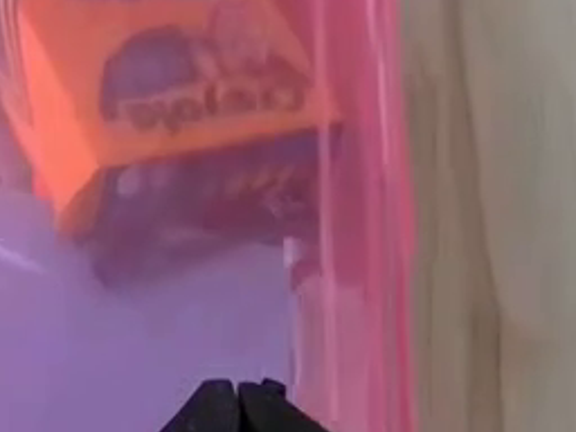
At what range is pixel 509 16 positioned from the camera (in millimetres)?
235

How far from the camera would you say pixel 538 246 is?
8.28 inches

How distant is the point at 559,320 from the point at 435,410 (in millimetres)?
43

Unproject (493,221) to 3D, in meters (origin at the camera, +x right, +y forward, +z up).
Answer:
(0.055, 0.211, -0.002)

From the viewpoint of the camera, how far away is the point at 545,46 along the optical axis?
0.234m

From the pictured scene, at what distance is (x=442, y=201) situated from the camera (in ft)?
0.690

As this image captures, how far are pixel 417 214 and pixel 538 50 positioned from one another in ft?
0.217

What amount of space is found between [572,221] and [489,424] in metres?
0.063

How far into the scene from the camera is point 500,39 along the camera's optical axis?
9.13 inches

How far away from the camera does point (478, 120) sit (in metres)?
0.221

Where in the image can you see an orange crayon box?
(165, 73)

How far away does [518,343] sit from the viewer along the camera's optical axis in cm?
20.0

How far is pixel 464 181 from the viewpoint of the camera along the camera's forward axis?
0.701ft

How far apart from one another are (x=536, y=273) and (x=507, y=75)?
60 mm

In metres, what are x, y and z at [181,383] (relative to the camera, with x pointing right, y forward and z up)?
(-0.024, 0.159, -0.037)
